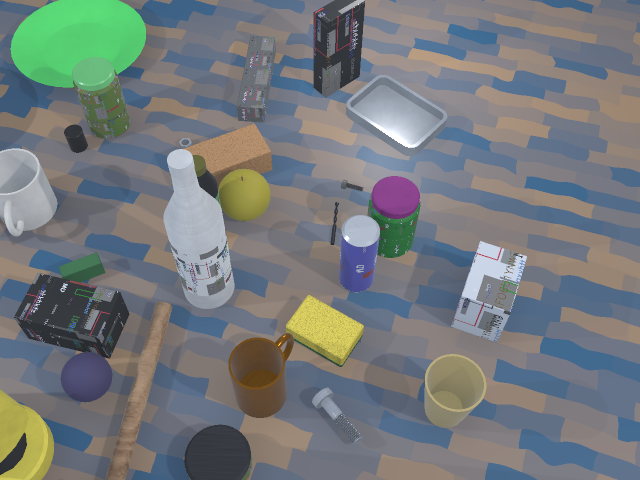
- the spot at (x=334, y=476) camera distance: 0.974 m
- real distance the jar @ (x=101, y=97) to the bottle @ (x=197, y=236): 0.386 m
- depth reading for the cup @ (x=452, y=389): 1.028 m
